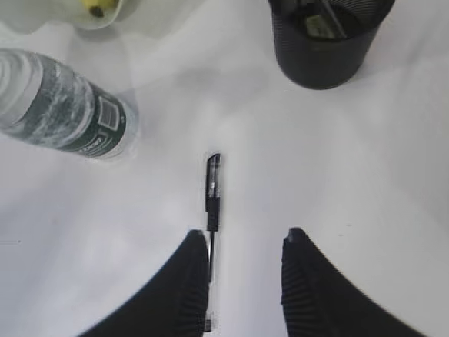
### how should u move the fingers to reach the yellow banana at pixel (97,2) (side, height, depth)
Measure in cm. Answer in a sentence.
The TCP reaches the yellow banana at pixel (97,2) after a tool-frame translation of 11.8 cm to the left, 6.2 cm up and 25.2 cm forward.

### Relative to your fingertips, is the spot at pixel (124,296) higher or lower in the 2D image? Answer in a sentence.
In the 2D image, the spot at pixel (124,296) appears lower than the fingertips.

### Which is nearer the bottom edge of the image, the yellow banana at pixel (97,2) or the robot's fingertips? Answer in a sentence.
The robot's fingertips are closer to the bottom edge than the yellow banana at pixel (97,2).

